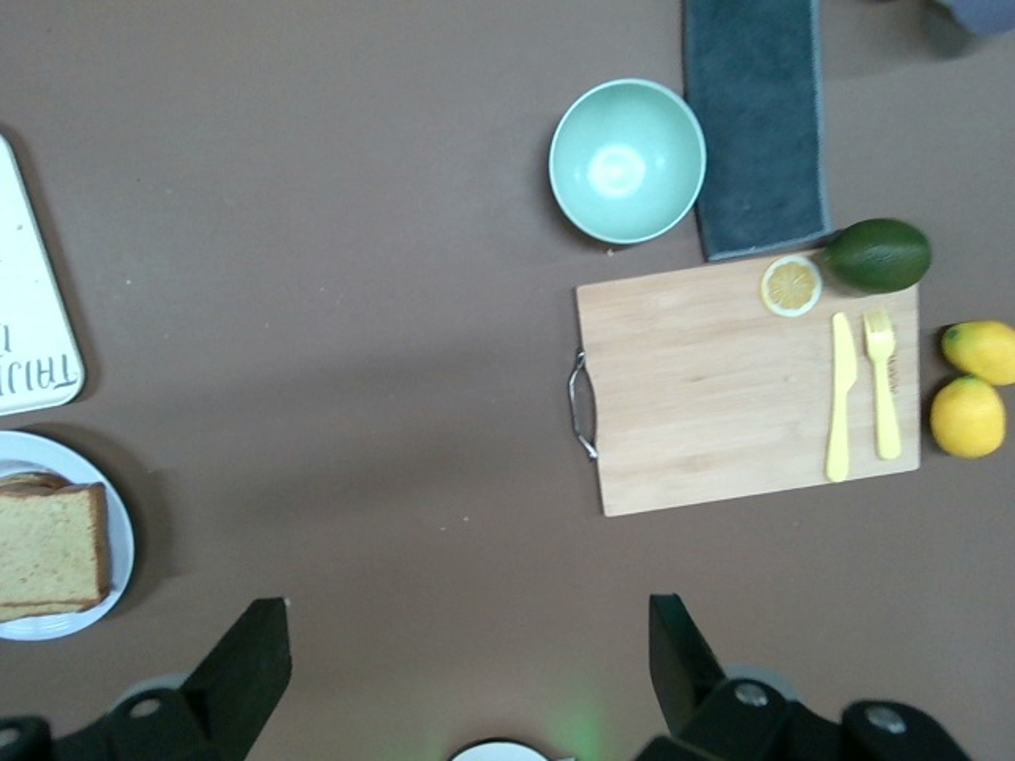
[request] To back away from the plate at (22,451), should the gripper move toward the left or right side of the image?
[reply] Right.
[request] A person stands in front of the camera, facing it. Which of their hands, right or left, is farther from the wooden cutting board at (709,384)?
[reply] Right.
